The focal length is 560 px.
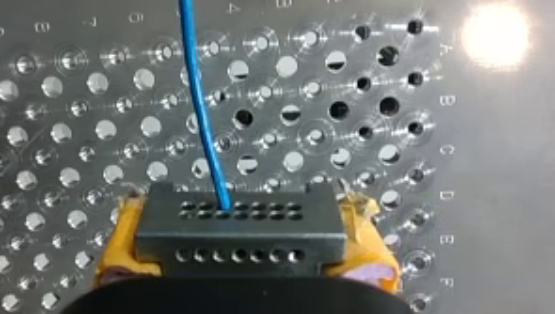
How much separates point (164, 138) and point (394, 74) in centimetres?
10.0

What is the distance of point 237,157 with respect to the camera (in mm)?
243

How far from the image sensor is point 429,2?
227 millimetres

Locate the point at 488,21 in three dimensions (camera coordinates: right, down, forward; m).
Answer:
(0.081, -0.052, 0.228)

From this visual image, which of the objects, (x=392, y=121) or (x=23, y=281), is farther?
(x=23, y=281)

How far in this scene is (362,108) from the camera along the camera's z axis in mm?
237

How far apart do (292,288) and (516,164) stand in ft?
0.60

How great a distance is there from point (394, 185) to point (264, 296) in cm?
16.9

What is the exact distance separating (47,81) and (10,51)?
0.78 inches

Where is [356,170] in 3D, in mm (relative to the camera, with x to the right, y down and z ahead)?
(34, 6, 243)

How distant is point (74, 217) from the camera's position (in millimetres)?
252

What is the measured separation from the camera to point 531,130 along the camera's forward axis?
0.778 feet

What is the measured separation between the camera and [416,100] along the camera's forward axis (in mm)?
236

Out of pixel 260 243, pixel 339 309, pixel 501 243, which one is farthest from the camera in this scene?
pixel 501 243

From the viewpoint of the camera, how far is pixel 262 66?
234 mm

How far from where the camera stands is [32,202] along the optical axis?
0.823 ft

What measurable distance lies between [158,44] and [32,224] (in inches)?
4.05

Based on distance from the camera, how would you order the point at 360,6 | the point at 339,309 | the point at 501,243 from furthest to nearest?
the point at 501,243 → the point at 360,6 → the point at 339,309

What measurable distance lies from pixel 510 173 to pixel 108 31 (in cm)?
17.7

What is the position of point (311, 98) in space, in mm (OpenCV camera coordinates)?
(14, -24, 237)

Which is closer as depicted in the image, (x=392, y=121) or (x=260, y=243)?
(x=260, y=243)

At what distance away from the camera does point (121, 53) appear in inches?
9.27

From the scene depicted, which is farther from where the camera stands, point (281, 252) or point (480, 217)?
point (480, 217)
